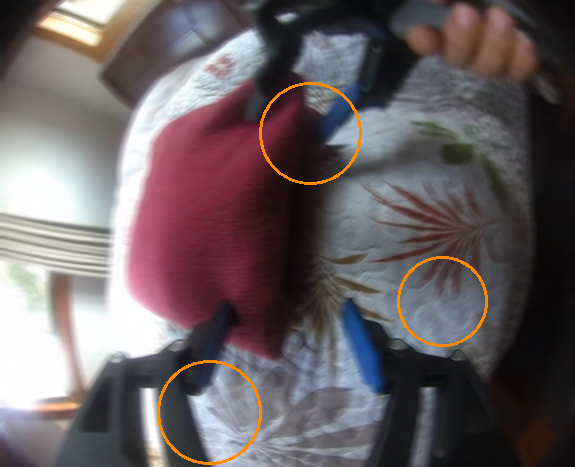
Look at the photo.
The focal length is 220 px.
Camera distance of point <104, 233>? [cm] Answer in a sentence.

The estimated depth of point <104, 233> from the camera is 117.7 cm.

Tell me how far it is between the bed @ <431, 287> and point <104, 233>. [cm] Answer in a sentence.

The distance separating the bed @ <431, 287> and point <104, 233> is roughly 175.2 cm.

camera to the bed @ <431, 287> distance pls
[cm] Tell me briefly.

The bed @ <431, 287> is at a depth of 12.6 cm.

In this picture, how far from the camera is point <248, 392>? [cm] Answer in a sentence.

From the viewpoint of this photo, point <248, 392> is 15.9 cm away.

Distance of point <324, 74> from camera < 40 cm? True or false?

true

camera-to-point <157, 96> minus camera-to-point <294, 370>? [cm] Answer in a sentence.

The depth offset of point <157, 96> relative to point <294, 370> is 48.9 cm.

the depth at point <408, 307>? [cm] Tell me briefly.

The distance from the camera to point <408, 307> is 12.8 cm.

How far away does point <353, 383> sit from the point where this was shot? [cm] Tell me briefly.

Looking through the camera, point <353, 383> is about 12.8 cm away.

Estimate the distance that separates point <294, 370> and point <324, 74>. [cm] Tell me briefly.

The Euclidean distance from point <294, 370> to point <324, 74> measures 35.8 cm.

